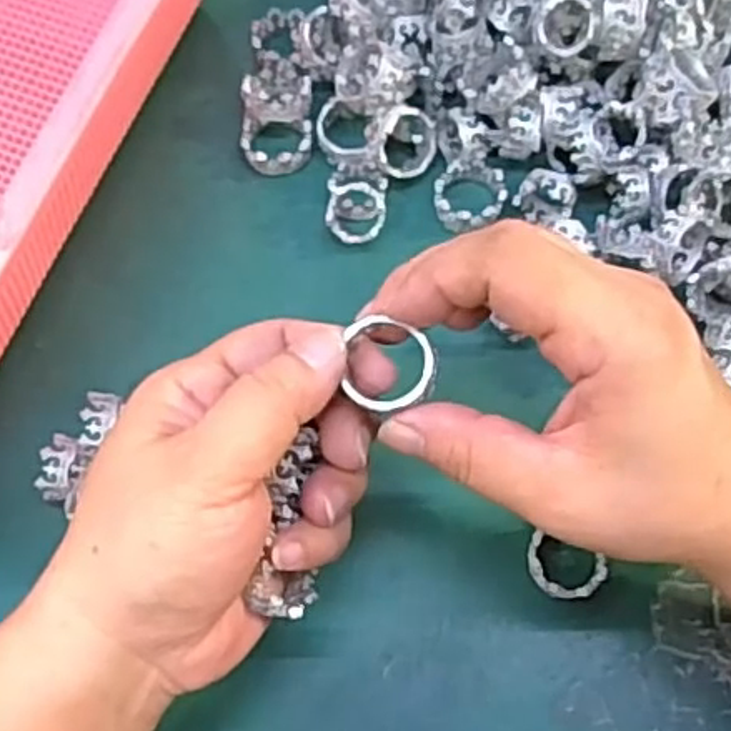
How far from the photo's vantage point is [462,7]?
36.7 centimetres

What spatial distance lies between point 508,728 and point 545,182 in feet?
0.660

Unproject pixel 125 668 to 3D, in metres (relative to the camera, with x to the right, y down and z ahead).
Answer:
(-0.062, 0.080, 0.243)

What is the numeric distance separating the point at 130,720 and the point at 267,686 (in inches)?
3.01

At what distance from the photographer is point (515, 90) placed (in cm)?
36.2

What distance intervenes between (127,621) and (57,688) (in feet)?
0.081

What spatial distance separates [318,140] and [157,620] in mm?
218

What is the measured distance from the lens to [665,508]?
23.3 centimetres

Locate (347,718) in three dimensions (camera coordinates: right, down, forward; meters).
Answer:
(-0.006, 0.121, 0.310)

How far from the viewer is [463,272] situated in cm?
23.8

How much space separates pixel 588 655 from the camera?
0.316 meters

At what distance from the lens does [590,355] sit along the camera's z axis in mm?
230

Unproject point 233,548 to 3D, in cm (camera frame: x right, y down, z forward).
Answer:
(-3.4, 4.8, 24.2)

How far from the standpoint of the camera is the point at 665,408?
0.228m

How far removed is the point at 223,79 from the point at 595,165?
0.537 feet

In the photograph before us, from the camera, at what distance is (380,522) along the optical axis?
13.17 inches

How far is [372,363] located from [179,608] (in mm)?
86

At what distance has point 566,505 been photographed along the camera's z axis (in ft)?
0.785
